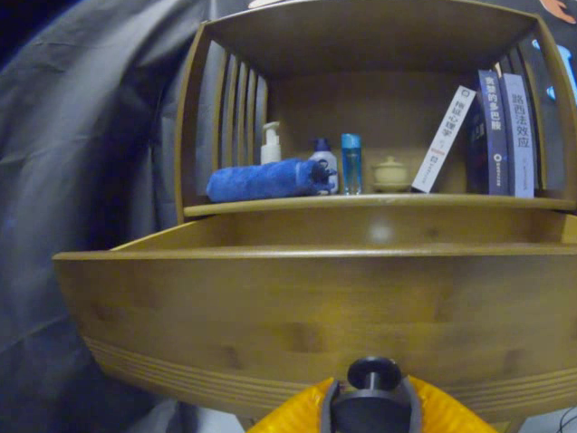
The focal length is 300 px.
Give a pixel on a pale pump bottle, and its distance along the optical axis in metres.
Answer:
(272, 144), 0.619 metres

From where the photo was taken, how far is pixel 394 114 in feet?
2.078

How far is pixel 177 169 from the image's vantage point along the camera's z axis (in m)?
0.399

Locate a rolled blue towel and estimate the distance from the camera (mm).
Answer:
(264, 180), 418 mm

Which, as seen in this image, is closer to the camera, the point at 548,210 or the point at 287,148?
the point at 548,210

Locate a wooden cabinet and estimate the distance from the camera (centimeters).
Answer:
(379, 111), 64.3 centimeters

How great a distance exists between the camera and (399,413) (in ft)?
0.294

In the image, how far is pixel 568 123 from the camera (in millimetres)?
246

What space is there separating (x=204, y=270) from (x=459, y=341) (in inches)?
5.75

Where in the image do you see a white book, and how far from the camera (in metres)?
[444,139], 0.448 metres

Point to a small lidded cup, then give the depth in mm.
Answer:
(389, 174), 547 mm

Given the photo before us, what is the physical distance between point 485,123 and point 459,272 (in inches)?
16.25

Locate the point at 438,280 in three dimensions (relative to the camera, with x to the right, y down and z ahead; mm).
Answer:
(70, 33, 123)

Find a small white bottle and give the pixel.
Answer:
(328,161)

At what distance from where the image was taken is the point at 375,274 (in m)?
0.132

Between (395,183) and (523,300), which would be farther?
(395,183)

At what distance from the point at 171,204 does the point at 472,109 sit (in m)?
0.762

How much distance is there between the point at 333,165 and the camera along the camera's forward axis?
2.032 feet

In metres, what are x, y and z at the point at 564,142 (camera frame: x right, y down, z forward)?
(0.350, -0.143, 0.260)

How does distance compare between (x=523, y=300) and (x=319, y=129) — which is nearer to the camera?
(x=523, y=300)

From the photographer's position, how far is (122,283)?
184 millimetres

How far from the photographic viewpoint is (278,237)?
0.456 meters

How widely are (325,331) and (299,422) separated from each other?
0.060 m
